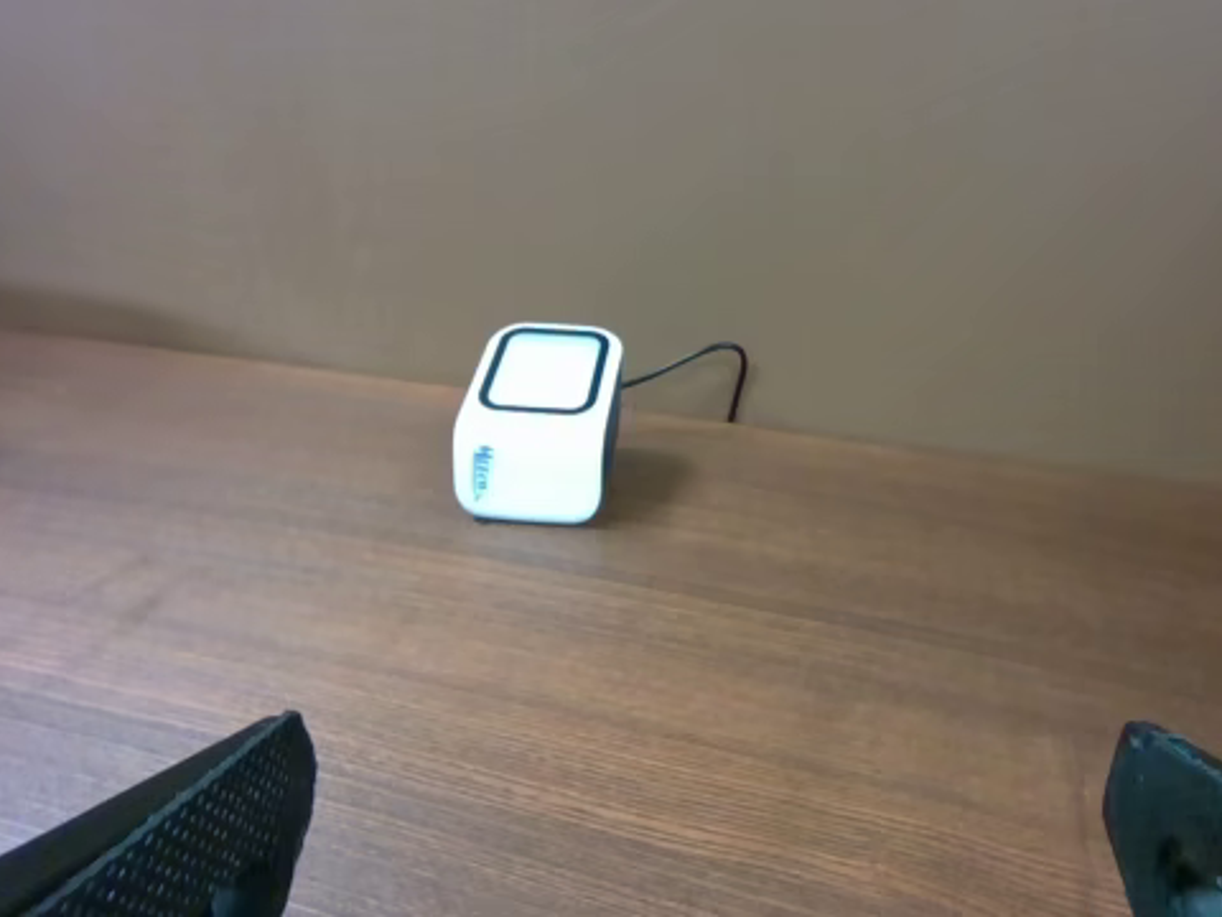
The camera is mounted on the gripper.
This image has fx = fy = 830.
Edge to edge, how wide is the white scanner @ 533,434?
0.092m
